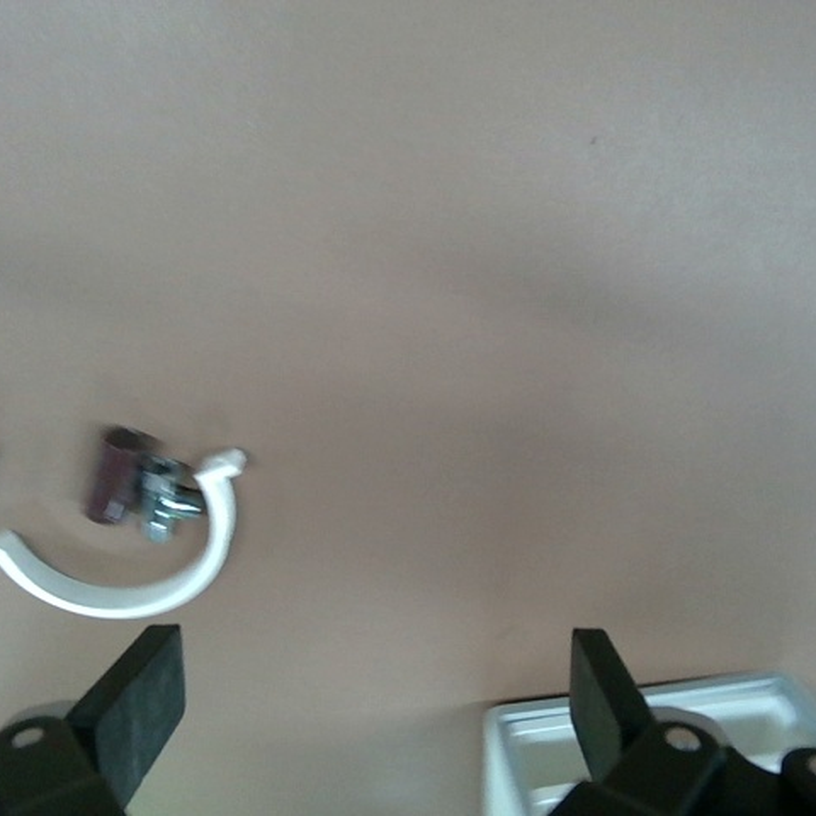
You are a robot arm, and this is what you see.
Prompt: In which direction and by how much should the end effector translate sideways to align with the red button at (130, 480)? Use centimetres.
Response: left 17.9 cm

Prompt: Distance from the jaw tips to the red button at (130, 480) along the approach axis? Use centimetres.
Response: 26.7 cm

